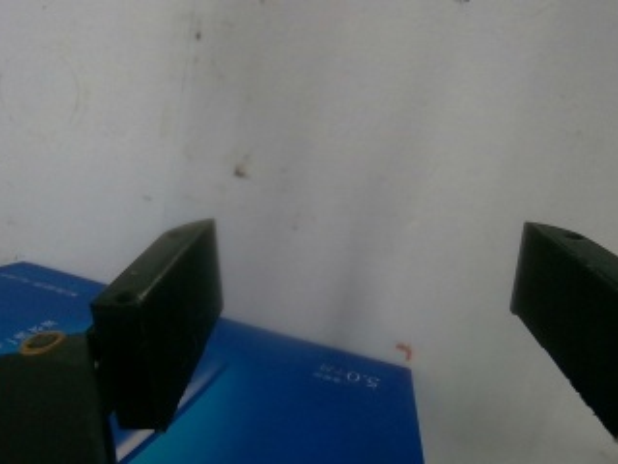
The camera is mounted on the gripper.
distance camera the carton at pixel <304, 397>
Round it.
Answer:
0.19m
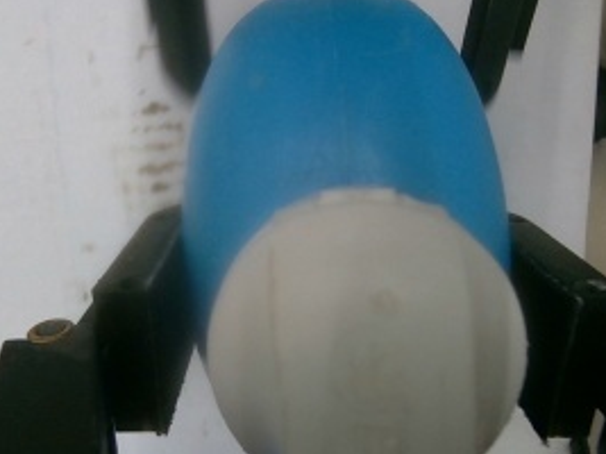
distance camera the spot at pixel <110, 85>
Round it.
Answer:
0.28m
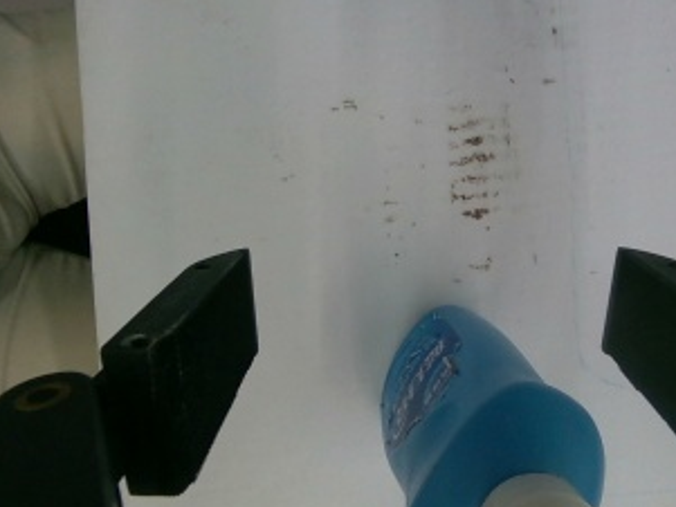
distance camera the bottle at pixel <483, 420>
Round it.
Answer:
0.15m
